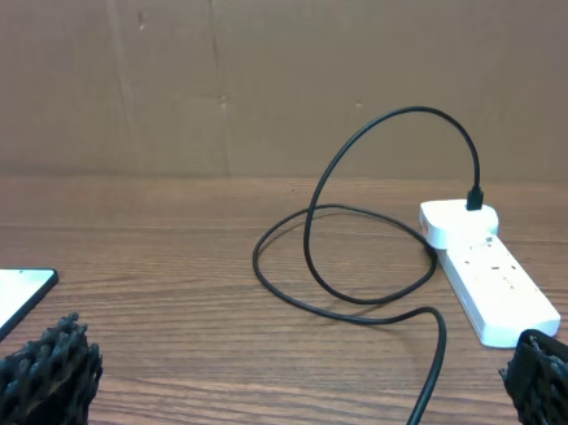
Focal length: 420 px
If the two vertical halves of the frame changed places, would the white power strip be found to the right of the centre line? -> no
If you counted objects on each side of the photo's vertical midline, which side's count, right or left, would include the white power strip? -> right
